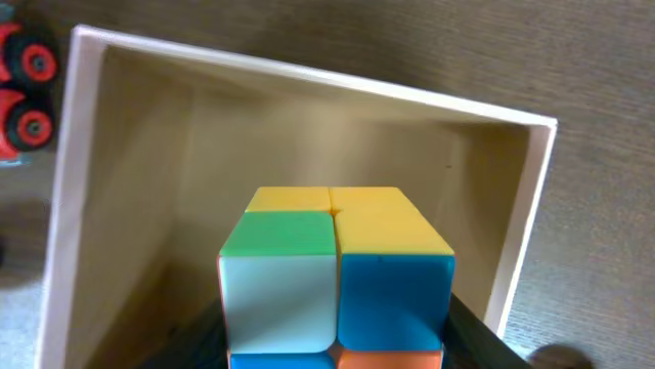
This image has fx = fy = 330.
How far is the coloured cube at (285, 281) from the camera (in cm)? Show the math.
Physical size: about 2.4 cm
Opposite edges: (220, 283), (336, 281)
Size in the image = sqrt((336 - 220)^2 + (283 - 281)^2) = 116 px
Depth = focal length * physical size / size in the image = 330 * 2.4 / 116 = 6.8 cm
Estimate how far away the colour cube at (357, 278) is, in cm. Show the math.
Physical size: about 4.8 cm
Opposite edges: (219, 278), (451, 278)
Size in the image = 451 - 219 = 232 px
Depth = focal length * physical size / size in the image = 330 * 4.8 / 232 = 6.8 cm
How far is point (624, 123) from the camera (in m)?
0.22
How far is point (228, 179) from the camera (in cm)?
23.3
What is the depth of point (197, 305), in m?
0.24
